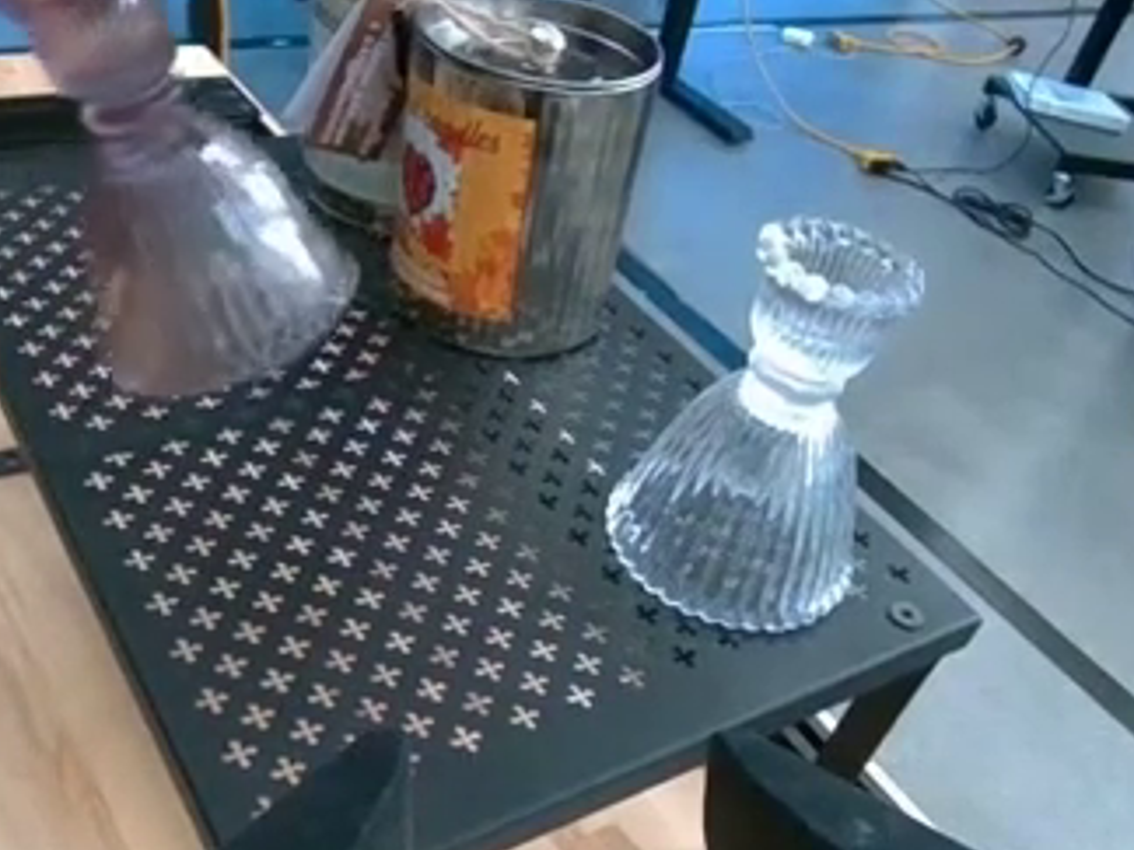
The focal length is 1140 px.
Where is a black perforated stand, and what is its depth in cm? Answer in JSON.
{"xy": [334, 519], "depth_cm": 30.0}
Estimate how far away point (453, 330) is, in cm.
36.3
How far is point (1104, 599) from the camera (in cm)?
187.8
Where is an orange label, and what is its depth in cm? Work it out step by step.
Position in the image: (467, 145)
Edge pixels: (445, 310), (473, 106)
Span in the image = √((473 − 445)² + (310 − 106)²) = 206 px
Real span ≈ 6.3 cm
Distance = focal length × real span ÷ span in the image = 1140 × 6.3 ÷ 206 = 34.9 cm
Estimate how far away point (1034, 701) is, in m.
1.675
